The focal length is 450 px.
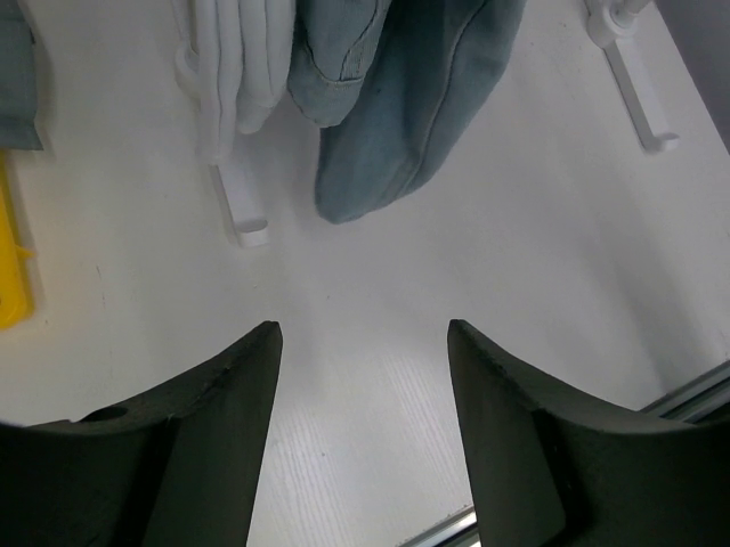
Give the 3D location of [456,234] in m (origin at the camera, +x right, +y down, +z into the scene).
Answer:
(0.098, -0.042, 0.479)

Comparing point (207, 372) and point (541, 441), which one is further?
point (207, 372)

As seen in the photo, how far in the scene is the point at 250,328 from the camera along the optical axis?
405 mm

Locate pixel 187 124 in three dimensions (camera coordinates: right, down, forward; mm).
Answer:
(-173, -144, 431)

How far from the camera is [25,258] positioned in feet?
1.217

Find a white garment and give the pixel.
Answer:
[234, 57]

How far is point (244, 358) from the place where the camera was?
0.353ft

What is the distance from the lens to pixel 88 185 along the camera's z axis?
1.302ft

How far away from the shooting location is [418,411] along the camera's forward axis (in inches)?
16.84

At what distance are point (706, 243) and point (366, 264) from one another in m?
0.462

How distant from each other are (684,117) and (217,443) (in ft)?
2.446

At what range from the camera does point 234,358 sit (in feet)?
0.352

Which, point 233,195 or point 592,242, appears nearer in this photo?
point 233,195

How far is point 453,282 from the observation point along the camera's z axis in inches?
18.35

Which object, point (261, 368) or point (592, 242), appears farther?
point (592, 242)

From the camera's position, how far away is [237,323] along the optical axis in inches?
15.88

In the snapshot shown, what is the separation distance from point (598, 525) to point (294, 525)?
38.2cm

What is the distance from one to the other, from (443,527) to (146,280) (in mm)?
355
